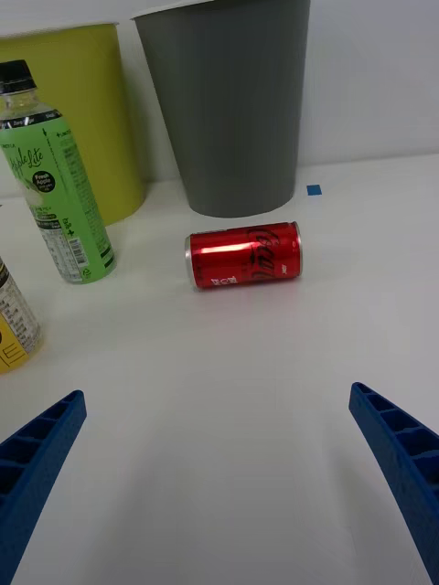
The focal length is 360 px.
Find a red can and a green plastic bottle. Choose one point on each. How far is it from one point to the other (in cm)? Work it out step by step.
Red can: at (242, 255), depth ≈ 32.2 cm
Green plastic bottle: at (58, 187), depth ≈ 32.8 cm
Offset in the image plane ≈ 18.1 cm
Depth offset = 32.8 - 32.2 = 0.6 cm
Distance = √(offset in the image plane² + depth offset²) = √(18.1² + 0.6²) = 18.1 cm
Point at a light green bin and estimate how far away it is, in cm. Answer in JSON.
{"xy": [83, 109], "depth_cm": 41.3}
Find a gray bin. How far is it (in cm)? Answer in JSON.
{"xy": [231, 101], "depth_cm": 38.5}
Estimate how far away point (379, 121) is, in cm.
54.8
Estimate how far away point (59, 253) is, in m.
0.366
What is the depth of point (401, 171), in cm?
53.0
